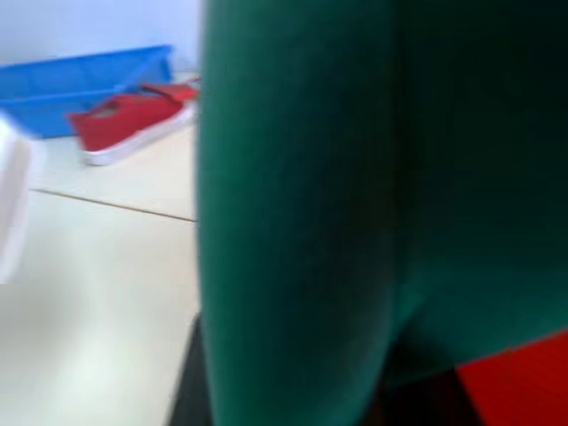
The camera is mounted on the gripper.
distance camera pixel <520, 97>
Report lengths in m.
From the lens, pixel <520, 97> is about 0.069 m away.
Estimate depth: pixel <363, 244>. Report lengths in m.
The depth of pixel <363, 244> is 0.067 m.
How far is pixel <363, 244> located from pixel <302, 220>, in m?
The straight-line distance between pixel <363, 244> and pixel <302, 220> is 0.014 m.
